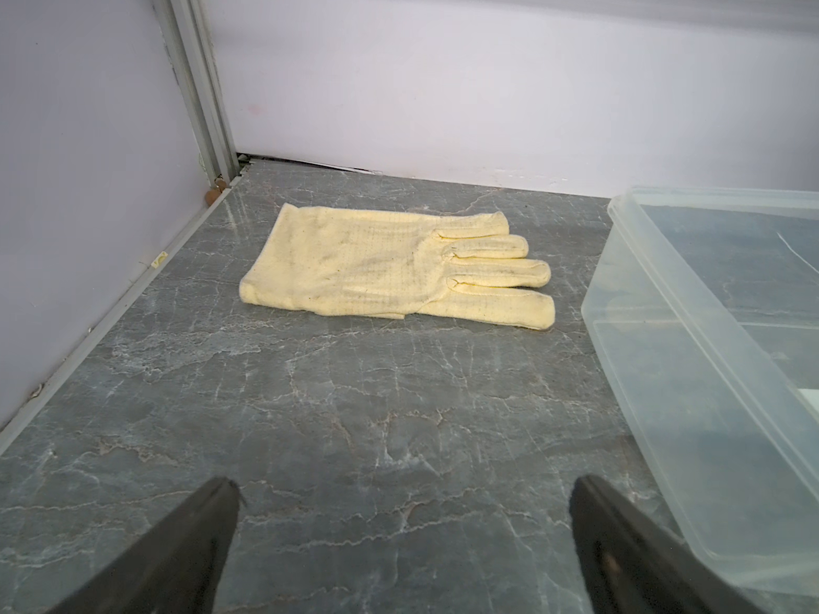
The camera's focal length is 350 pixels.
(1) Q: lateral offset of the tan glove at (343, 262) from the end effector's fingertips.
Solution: Roughly 45 millimetres left.
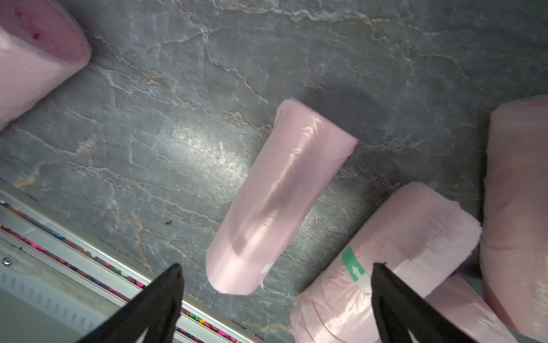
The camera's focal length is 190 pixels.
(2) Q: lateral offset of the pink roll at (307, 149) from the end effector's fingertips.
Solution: Roughly 16 millimetres right.
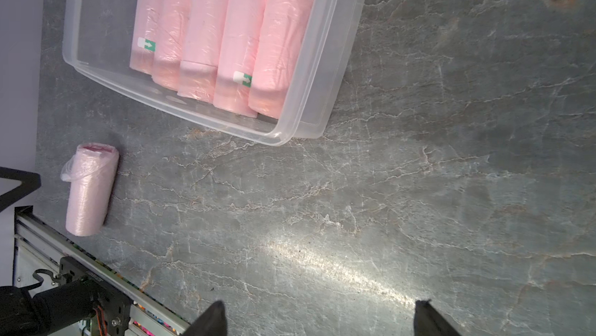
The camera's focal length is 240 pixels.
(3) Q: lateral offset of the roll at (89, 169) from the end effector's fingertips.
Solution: Roughly 330 millimetres left.
